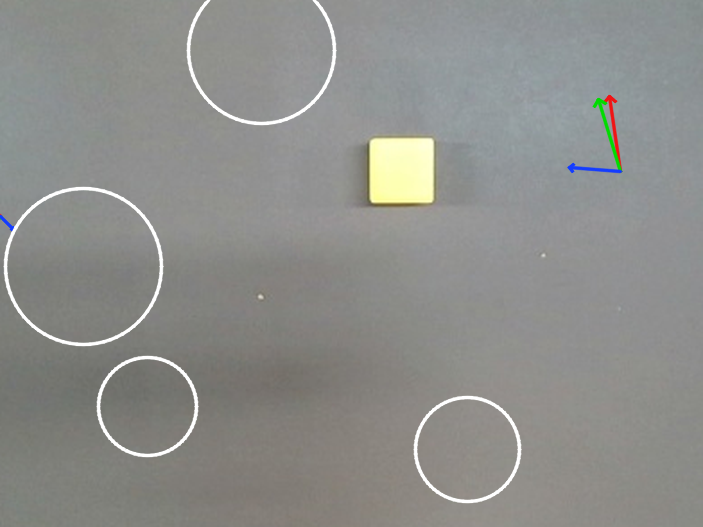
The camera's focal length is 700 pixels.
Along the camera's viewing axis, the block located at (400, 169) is 551 millimetres out.
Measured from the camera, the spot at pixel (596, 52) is 559 millimetres away.
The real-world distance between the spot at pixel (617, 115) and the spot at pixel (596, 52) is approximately 53 millimetres.
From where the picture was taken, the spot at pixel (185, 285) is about 613 millimetres away.
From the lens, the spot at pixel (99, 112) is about 597 millimetres away.
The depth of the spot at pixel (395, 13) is 568 millimetres.
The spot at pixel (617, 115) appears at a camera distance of 565 millimetres.
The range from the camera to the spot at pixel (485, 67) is 568 millimetres.
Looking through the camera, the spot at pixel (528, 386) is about 601 millimetres away.
